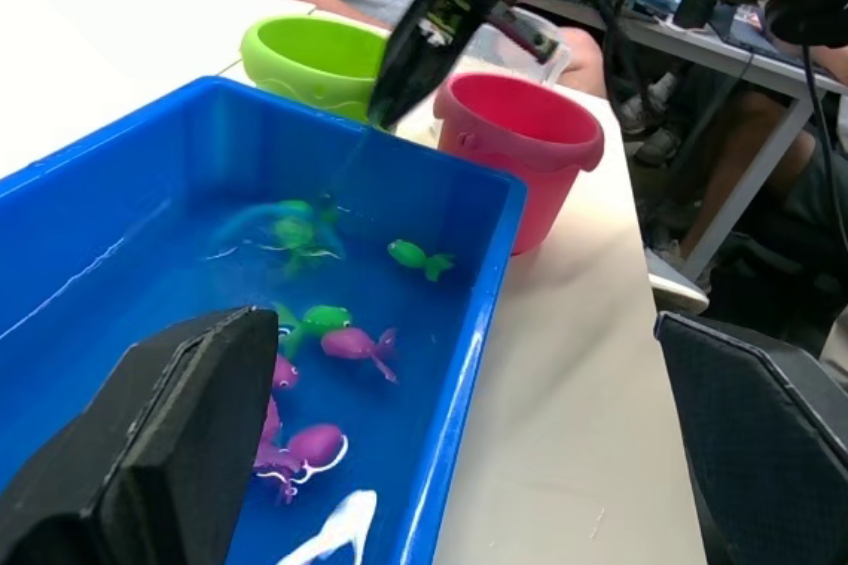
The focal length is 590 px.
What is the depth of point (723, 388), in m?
0.078
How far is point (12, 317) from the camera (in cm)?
22.6
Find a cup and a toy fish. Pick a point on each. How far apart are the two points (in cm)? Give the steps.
Cup: at (484, 122), depth ≈ 34.4 cm
Toy fish: at (408, 254), depth ≈ 34.9 cm
Offset across the image ≈ 9.0 cm
Depth offset = 34.9 - 34.4 = 0.5 cm
Straight-line distance = √(offset across the image² + depth offset²) = √(9.0² + 0.5²) = 9.0 cm
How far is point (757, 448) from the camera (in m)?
0.071
